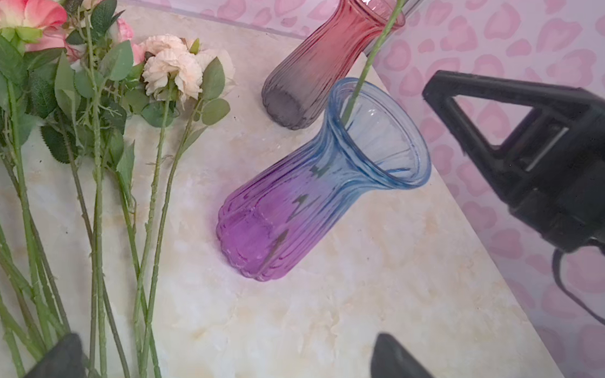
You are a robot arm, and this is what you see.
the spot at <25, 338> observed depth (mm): 241
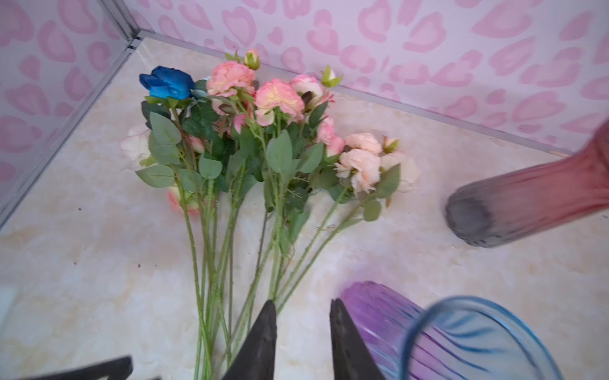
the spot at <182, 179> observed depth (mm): 329
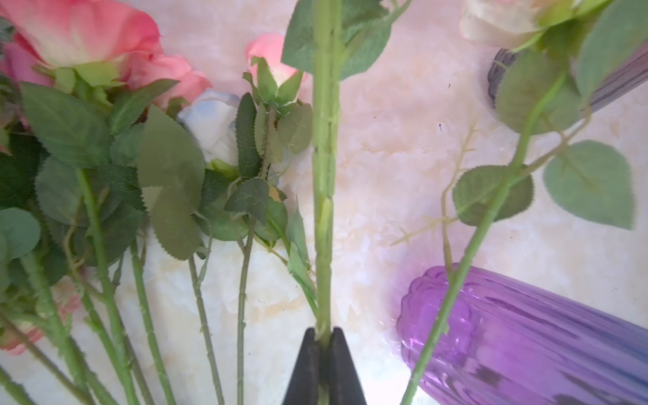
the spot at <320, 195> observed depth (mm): 77
